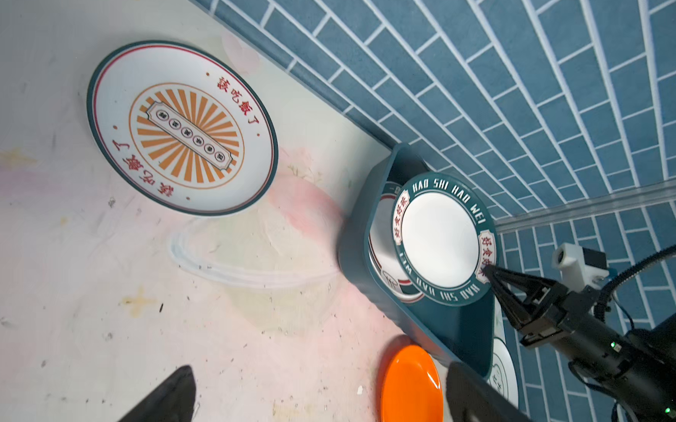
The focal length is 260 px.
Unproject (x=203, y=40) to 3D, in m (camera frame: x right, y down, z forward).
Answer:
(-0.167, -0.196, 0.317)

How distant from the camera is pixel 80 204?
199 mm

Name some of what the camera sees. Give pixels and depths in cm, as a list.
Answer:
- sunburst plate [183,129]: 27.0 cm

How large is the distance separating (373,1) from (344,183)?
223 millimetres

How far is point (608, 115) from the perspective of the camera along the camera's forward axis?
475mm

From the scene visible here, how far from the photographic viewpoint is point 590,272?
0.339 metres

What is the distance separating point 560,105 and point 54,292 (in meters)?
0.679

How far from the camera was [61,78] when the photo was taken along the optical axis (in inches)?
8.46

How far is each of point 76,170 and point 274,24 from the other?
0.975ft

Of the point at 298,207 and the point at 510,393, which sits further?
the point at 510,393

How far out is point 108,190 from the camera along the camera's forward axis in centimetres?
21.5

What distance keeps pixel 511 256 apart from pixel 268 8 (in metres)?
0.868

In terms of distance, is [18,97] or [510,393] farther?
[510,393]

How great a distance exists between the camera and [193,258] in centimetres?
24.6

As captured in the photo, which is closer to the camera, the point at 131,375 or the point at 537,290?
the point at 131,375

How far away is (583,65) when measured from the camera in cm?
40.0

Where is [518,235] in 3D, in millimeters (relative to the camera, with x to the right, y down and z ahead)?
(548, 73, 826)

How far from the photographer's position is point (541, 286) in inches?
13.23
